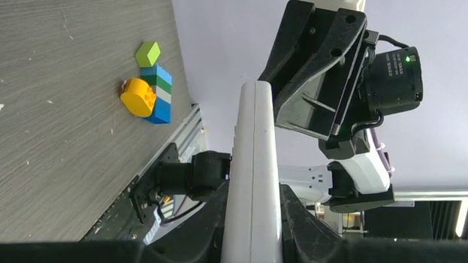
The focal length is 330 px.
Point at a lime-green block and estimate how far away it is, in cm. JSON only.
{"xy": [147, 54], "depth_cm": 57.2}
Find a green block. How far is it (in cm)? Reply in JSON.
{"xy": [156, 82], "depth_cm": 58.4}
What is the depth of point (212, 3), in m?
0.760
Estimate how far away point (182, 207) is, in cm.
71.6
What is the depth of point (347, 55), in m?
0.248
